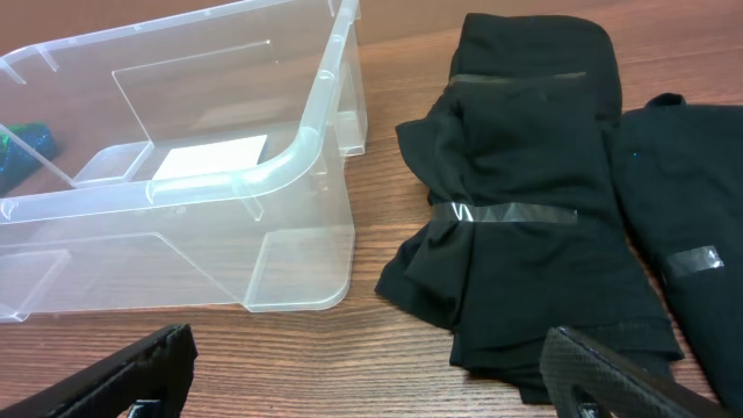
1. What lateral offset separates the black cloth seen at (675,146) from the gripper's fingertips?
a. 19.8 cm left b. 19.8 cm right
b
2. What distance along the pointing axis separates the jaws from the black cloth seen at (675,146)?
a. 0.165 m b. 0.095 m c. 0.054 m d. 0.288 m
a
